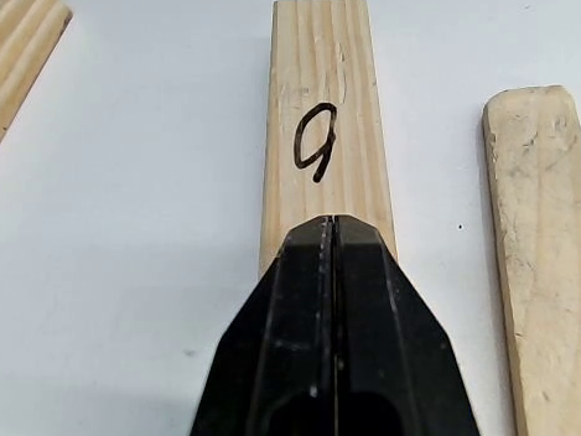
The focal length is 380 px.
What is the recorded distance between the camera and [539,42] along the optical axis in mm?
141

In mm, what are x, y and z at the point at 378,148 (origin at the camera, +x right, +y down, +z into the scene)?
(28, -22, 117)

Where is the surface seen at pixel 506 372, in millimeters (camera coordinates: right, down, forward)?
(57, 41, 95)

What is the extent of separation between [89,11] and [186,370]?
20.3 cm

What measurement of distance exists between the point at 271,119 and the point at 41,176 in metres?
0.10

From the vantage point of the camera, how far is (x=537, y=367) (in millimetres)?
86

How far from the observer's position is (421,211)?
12.0 centimetres

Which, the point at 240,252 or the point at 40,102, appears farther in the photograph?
the point at 40,102

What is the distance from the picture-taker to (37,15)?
7.75 inches

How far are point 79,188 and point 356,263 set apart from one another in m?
0.13

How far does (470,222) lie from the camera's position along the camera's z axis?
0.377 feet

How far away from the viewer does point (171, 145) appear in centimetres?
15.7

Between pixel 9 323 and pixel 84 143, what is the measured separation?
0.247ft

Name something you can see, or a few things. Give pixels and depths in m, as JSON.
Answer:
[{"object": "thinner bar", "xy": [559, 263], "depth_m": 0.096}]

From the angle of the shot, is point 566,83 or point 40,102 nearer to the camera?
point 566,83

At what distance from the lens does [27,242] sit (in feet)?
0.49

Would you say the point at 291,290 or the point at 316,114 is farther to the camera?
the point at 316,114

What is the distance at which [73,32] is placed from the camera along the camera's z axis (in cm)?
20.9
